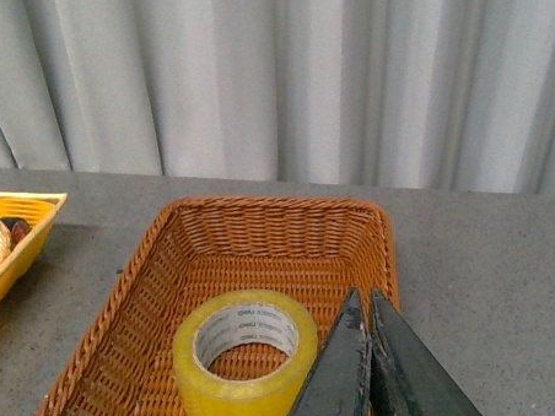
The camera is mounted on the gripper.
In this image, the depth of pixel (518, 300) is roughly 0.484 metres.
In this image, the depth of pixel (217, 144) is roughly 0.699 metres.
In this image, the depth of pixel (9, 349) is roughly 0.466 metres.
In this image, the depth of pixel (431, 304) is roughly 0.485 metres.
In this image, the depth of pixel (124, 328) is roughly 0.416 metres.
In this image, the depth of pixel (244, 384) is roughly 0.341 metres.
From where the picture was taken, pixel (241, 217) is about 0.540 metres away.
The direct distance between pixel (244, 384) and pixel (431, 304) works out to 0.229 metres.
